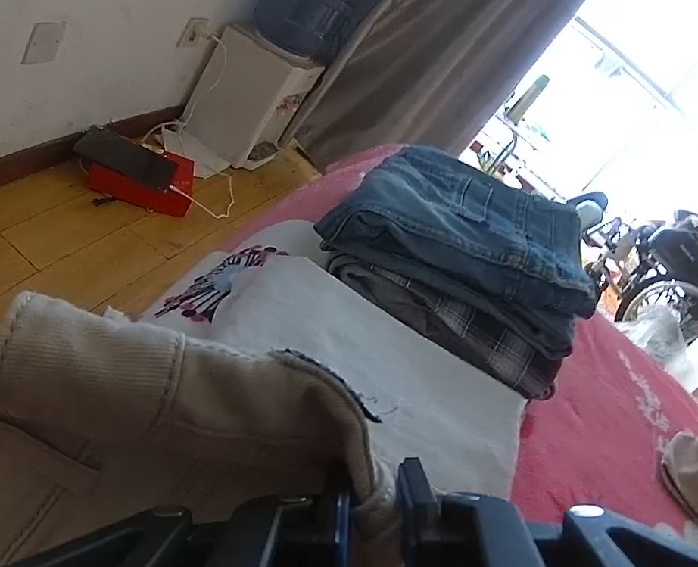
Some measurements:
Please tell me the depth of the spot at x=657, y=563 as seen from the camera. 7.1 cm.
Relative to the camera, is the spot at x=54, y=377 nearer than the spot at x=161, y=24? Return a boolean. True
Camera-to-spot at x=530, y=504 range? 40.3 cm.
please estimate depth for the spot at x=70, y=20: 91.8 cm.
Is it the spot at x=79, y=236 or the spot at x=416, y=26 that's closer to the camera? The spot at x=79, y=236.
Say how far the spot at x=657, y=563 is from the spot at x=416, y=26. 171.4 cm.
